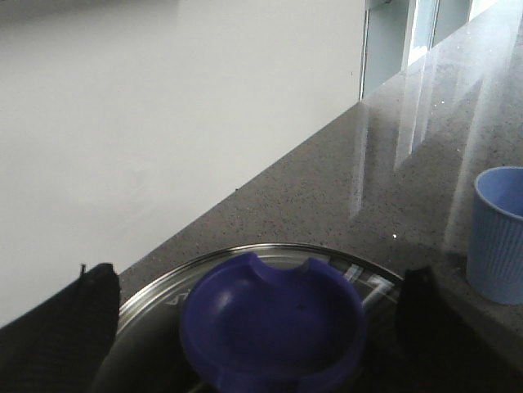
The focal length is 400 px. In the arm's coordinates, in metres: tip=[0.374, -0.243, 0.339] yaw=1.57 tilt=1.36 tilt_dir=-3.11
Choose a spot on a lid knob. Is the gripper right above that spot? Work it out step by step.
Lid knob: at (273, 323)
Going straight down, the gripper lands at: (269, 358)
Offset right in the image: about 0.002 m
Offset up in the image: about 0.013 m
Image right, in the arm's axes = (cos(yaw), sin(yaw)) = (cos(1.57), sin(1.57)) = (0.001, 1.000)
Image up, in the arm's axes = (-sin(yaw), cos(yaw)) = (-1.000, 0.001)
Move = offset right * image right + offset up * image up = 0.002 * (0.001, 1.000) + 0.013 * (-1.000, 0.001) = (-0.013, 0.002) m
Target = tip + move = (0.374, -0.243) + (-0.013, 0.002) = (0.361, -0.241) m
Length of the move = sqrt((-0.013)^2 + 0.002^2) = 0.013 m
Lined up (within 0.02 m)? 0.013 < 0.02, so yes
